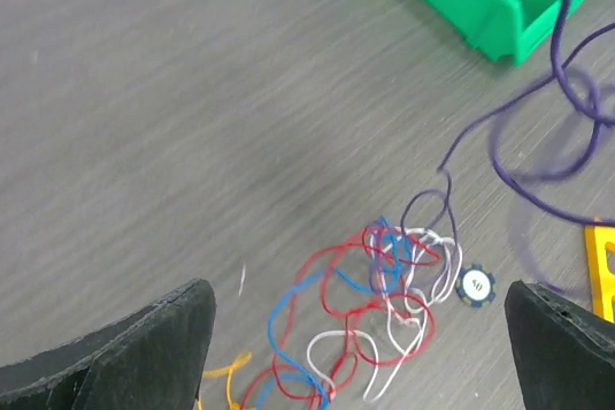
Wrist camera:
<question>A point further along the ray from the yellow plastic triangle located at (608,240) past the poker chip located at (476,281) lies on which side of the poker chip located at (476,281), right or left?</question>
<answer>Left</answer>
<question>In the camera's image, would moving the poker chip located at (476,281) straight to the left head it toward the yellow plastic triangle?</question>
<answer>No</answer>
